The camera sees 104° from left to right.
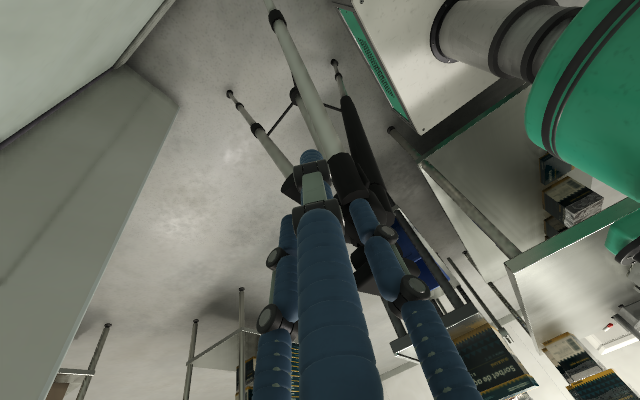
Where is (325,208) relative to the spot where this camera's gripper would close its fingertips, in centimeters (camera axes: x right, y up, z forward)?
(0.0, 0.2, -8.3)

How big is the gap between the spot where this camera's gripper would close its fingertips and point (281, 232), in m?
0.034

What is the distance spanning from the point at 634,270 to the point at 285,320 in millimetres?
1314

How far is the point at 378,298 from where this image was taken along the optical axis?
262.5 cm

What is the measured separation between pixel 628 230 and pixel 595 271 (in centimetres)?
72.5

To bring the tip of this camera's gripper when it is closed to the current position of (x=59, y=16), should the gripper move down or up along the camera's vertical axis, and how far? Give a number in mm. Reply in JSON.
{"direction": "up", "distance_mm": 215}

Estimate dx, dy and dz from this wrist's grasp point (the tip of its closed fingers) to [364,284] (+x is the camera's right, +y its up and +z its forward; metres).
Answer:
(0.032, -0.059, 0.015)

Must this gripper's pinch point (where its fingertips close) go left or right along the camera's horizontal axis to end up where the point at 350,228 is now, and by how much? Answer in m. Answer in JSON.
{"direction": "right", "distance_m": 0.023}

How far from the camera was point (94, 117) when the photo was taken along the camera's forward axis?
644mm

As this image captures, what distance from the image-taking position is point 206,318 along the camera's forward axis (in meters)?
2.108

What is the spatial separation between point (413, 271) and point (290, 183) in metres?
0.117

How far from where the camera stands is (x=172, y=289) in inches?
69.43

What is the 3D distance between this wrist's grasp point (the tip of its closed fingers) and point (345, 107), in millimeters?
408

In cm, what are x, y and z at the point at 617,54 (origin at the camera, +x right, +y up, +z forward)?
(38.9, 19.0, 33.1)

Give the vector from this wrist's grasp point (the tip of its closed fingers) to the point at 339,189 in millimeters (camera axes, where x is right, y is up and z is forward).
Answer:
(16, 15, 59)

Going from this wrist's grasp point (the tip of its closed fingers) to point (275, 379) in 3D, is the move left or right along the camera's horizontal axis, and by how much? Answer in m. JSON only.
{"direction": "left", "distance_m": 0.020}

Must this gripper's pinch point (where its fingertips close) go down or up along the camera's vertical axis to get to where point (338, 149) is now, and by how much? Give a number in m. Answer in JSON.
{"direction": "up", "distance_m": 0.056}

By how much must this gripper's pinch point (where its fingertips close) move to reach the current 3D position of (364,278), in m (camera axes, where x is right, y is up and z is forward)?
(0.032, -0.054, 0.014)

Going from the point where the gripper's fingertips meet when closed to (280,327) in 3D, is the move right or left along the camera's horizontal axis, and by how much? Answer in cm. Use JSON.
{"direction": "left", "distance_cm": 2.1}

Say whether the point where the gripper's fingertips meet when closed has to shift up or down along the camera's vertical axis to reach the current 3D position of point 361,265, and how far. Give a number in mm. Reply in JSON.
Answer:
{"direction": "down", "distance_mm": 50}
